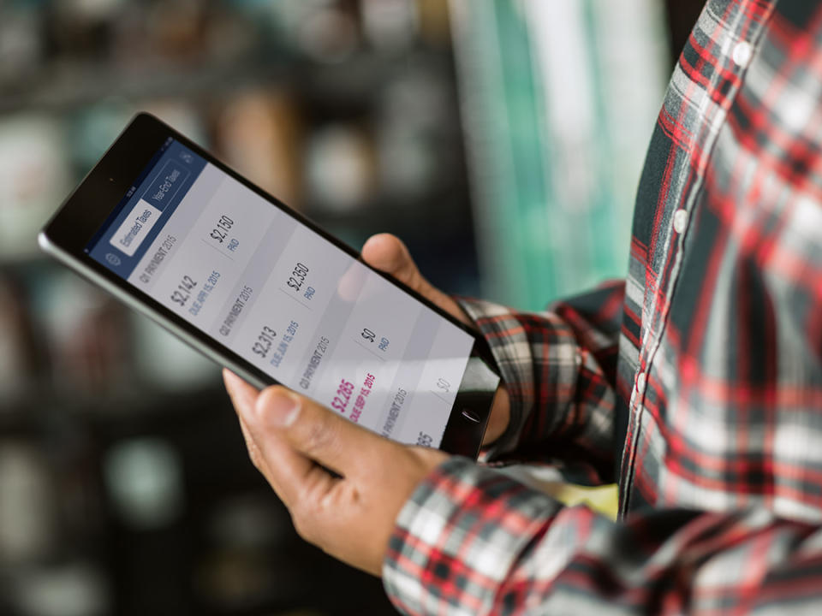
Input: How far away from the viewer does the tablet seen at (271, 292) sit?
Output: 57.2 cm
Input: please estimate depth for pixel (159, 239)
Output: 56.8 cm
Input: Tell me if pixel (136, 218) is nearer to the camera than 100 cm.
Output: yes
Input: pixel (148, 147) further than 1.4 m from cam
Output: no
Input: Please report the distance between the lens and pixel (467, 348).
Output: 60.1 cm
